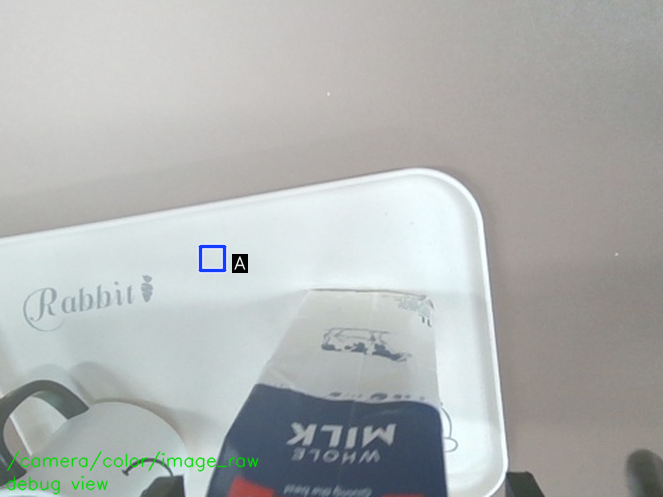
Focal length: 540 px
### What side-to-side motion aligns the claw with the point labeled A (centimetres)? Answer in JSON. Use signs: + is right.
{"right_cm": -8.1}

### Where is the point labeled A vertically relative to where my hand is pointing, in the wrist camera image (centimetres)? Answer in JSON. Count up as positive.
{"up_cm": 5.9}

